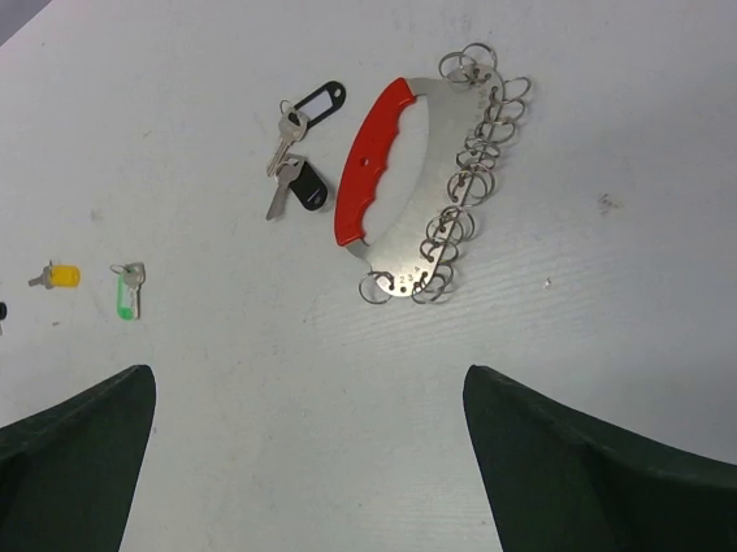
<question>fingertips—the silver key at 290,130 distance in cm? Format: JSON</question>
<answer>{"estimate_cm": 28.4}</answer>
